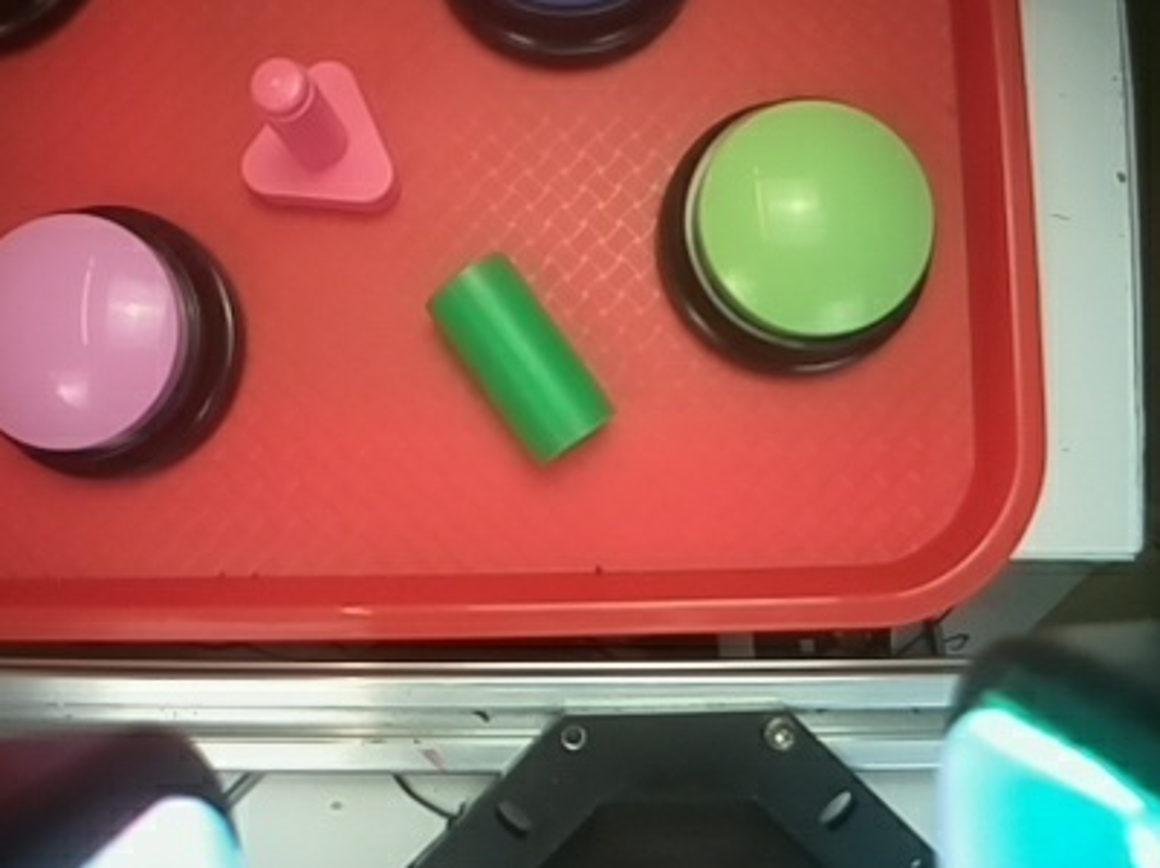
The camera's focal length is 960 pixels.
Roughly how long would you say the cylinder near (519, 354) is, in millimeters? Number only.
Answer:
61
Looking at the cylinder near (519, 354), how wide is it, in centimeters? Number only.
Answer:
2.8
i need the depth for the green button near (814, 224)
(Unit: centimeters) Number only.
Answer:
26.7
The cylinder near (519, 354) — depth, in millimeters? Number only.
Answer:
274
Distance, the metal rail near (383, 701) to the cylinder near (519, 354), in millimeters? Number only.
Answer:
111
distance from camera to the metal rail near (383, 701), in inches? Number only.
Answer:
11.2
